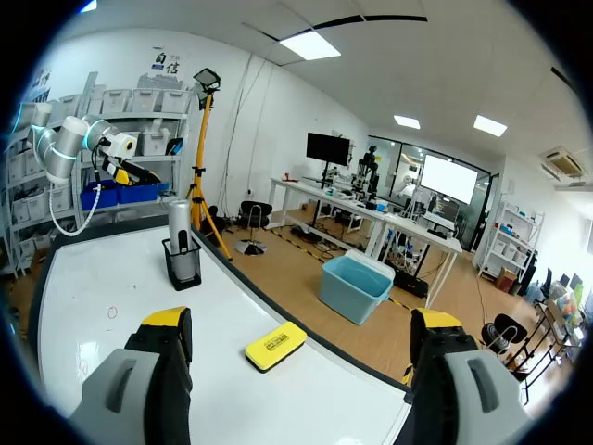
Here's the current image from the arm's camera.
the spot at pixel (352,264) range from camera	1.7m
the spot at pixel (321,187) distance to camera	2.6m
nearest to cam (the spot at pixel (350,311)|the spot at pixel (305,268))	the spot at pixel (350,311)
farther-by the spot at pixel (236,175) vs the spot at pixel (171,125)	1.1m
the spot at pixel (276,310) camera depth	0.4m
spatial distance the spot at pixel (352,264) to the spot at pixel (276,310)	1.4m
